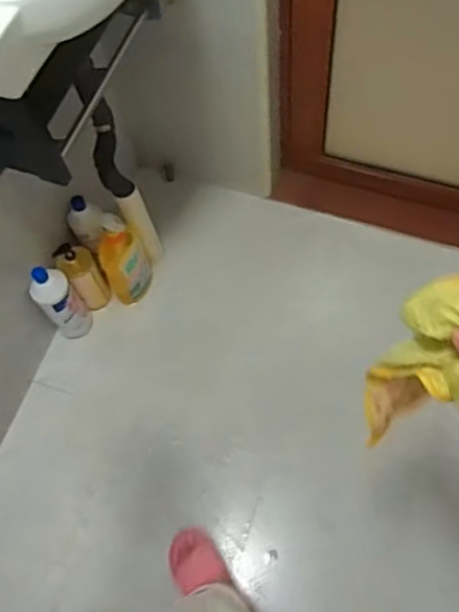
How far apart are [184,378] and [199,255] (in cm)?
29.9

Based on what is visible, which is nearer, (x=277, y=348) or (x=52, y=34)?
(x=52, y=34)

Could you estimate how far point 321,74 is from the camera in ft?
4.262

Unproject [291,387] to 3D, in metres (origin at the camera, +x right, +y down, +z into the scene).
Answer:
(0.134, 0.165, 1.385)

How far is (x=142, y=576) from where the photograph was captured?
4.264 feet

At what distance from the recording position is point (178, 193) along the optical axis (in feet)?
5.746

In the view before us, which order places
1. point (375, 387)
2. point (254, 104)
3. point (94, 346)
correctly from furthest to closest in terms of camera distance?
point (94, 346) > point (254, 104) > point (375, 387)

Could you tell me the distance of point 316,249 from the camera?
4.762 ft

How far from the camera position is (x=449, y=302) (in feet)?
1.709

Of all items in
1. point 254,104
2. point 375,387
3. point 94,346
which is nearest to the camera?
point 375,387

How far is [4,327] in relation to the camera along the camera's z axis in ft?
4.456

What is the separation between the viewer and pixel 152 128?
1.591 metres

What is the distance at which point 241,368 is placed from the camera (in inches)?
55.41

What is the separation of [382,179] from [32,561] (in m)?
1.137

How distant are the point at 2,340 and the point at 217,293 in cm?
46.2

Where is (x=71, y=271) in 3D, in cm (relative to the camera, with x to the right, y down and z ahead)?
(-33.2, -8.1, 138.1)

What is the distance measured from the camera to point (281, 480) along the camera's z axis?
1361 millimetres

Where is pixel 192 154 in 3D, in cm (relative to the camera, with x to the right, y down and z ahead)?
(-9.2, -39.5, 161.0)

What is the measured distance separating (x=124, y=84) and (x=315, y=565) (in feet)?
3.673

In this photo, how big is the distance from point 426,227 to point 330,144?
35.1 cm

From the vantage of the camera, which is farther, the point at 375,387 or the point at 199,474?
the point at 199,474

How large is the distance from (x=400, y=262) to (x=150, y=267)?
23.52 inches

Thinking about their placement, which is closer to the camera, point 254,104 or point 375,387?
point 375,387
